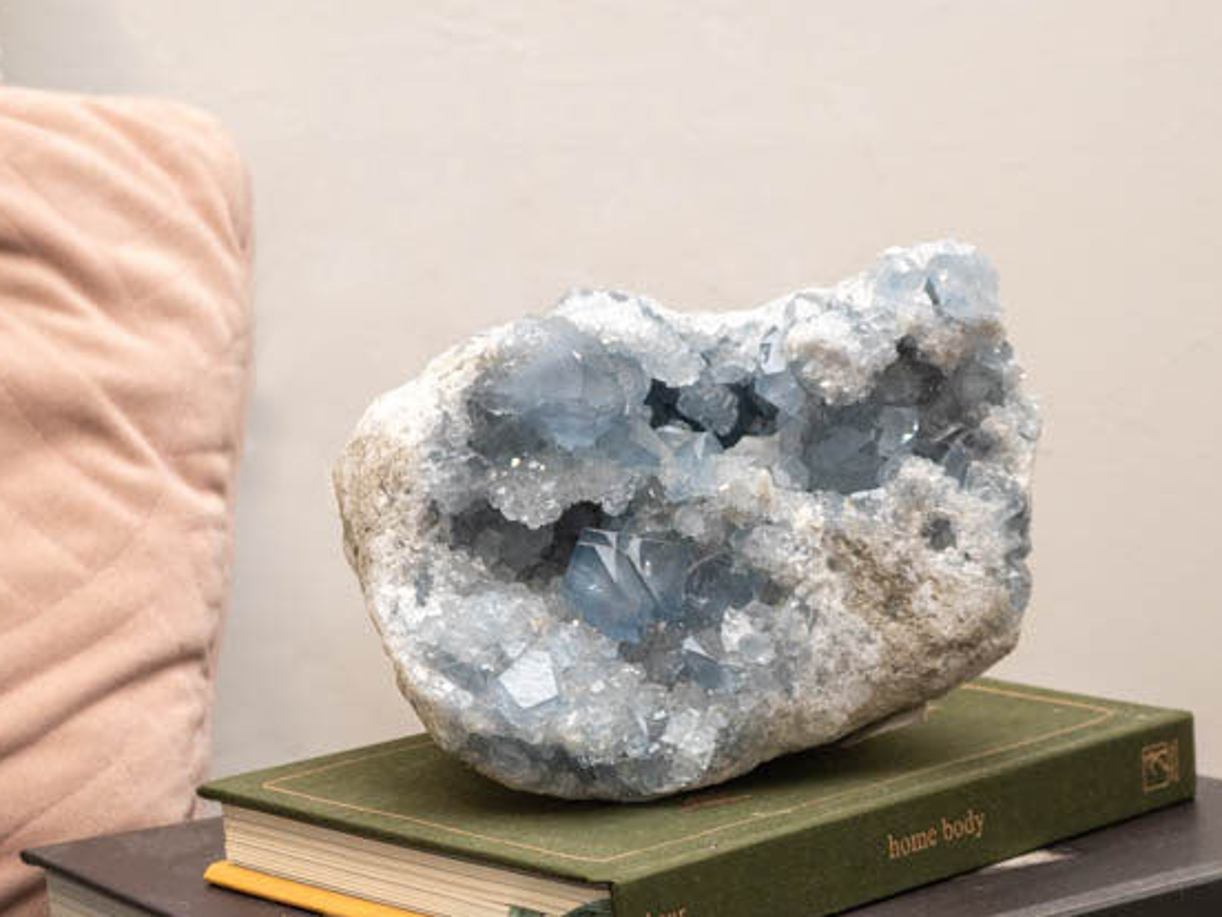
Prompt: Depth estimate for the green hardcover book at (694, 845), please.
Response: The depth is 74.3 cm.

